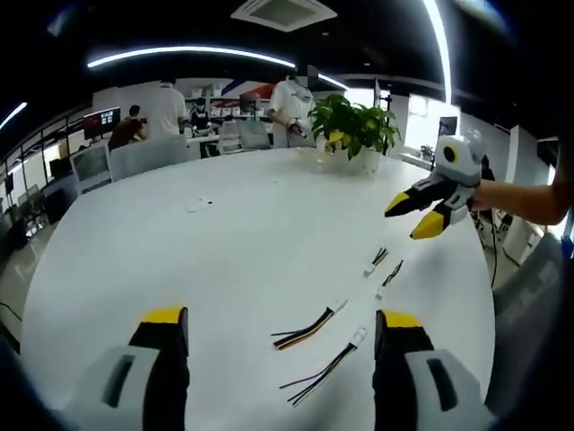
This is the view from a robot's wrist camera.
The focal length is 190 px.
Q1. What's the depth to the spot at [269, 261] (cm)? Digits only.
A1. 24.8

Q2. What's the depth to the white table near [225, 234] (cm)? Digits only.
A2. 29.6

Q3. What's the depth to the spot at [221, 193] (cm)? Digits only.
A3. 45.6

